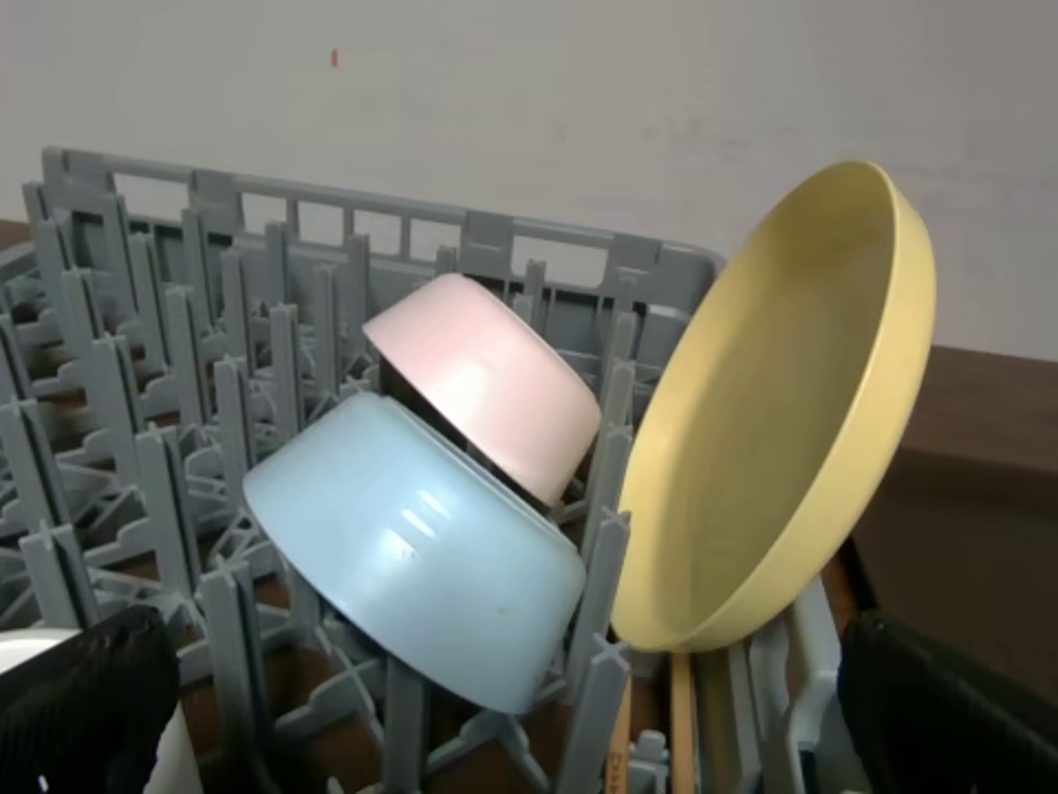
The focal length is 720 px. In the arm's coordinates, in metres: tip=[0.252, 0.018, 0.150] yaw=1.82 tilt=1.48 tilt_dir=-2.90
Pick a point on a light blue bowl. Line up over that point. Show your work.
Light blue bowl: pixel (419, 541)
Spot straight below the gripper: below the picture
Offset right in the picture ≈ -0.015 m
Offset up in the picture ≈ 0.078 m
Picture right, in the arm's axes = (cos(yaw), sin(yaw)) = (cos(1.82), sin(1.82)) = (-0.247, 0.969)
Picture up, in the arm's axes = (-sin(yaw), cos(yaw)) = (-0.969, -0.247)
Move = offset right * picture right + offset up * picture up = -0.015 * (-0.247, 0.969) + 0.078 * (-0.969, -0.247) = (-0.072, -0.034) m
Goal = tip + move = (0.252, 0.018) + (-0.072, -0.034) = (0.180, -0.016) m
Length of the move = sqrt((-0.072)^2 + (-0.034)^2) = 0.080 m
Already lined up (within 0.02 m)? 0.080 >= 0.02, so no
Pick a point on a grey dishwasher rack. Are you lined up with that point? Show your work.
Grey dishwasher rack: pixel (122, 351)
Spot straight below the gripper: below the picture
Offset right in the picture ≈ -0.156 m
Offset up in the picture ≈ 0.207 m
Picture right, in the arm's axes = (cos(yaw), sin(yaw)) = (cos(1.82), sin(1.82)) = (-0.247, 0.969)
Picture up, in the arm's axes = (-sin(yaw), cos(yaw)) = (-0.969, -0.247)
Move = offset right * picture right + offset up * picture up = -0.156 * (-0.247, 0.969) + 0.207 * (-0.969, -0.247) = (-0.162, -0.202) m
Goal = tip + move = (0.252, 0.018) + (-0.162, -0.202) = (0.090, -0.184) m
Length of the move = sqrt((-0.162)^2 + (-0.202)^2) = 0.259 m
Lined up (within 0.02 m)? 0.259 >= 0.02, so no
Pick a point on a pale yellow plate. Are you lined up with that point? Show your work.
Pale yellow plate: pixel (774, 442)
Spot straight below the gripper: below the picture
Offset right in the picture ≈ 0.116 m
Offset up in the picture ≈ 0.169 m
Picture right, in the arm's axes = (cos(yaw), sin(yaw)) = (cos(1.82), sin(1.82)) = (-0.247, 0.969)
Picture up, in the arm's axes = (-sin(yaw), cos(yaw)) = (-0.969, -0.247)
Move = offset right * picture right + offset up * picture up = 0.116 * (-0.247, 0.969) + 0.169 * (-0.969, -0.247) = (-0.192, 0.071) m
Goal = tip + move = (0.252, 0.018) + (-0.192, 0.071) = (0.060, 0.089) m
Length of the move = sqrt((-0.192)^2 + 0.071^2) = 0.205 m
Lined up (within 0.02 m)? 0.205 >= 0.02, so no
